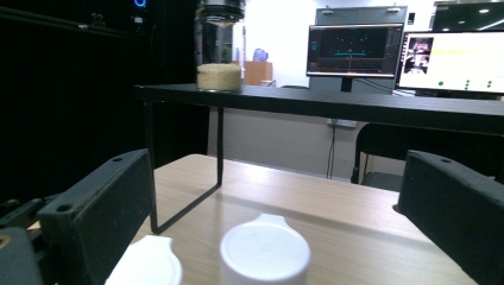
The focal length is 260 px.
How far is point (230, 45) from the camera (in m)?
0.28
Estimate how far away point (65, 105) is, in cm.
119.3
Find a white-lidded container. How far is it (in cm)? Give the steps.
Pixel: (265, 249)
Edges: (220, 249), (309, 249)
Size in pixels = 309 − 220 = 89 px
Actual size ≈ 5.8 cm
Depth = focal length × actual size ÷ size in pixels = 260 × 5.8 ÷ 89 = 16.9 cm
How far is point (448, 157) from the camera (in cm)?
83.4
